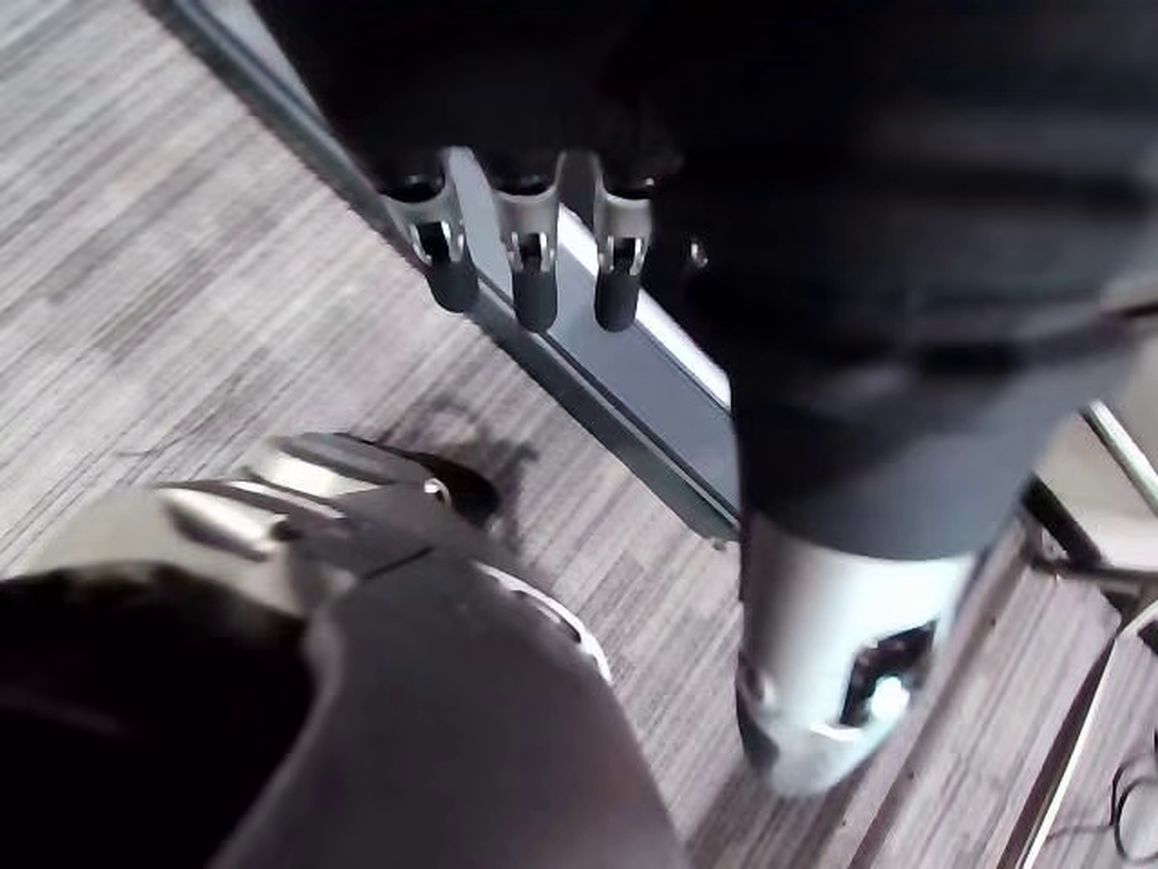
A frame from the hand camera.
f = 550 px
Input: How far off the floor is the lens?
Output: 594 millimetres
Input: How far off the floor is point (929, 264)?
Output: 556 millimetres
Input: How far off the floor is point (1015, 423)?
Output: 551 millimetres
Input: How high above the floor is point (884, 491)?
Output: 540 millimetres
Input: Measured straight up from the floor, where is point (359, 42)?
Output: 525 millimetres
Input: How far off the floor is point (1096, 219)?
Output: 564 millimetres
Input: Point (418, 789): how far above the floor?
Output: 497 millimetres
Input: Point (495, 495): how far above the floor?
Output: 0 millimetres
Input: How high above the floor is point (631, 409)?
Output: 134 millimetres
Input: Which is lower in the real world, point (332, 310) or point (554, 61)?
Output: Point (332, 310)
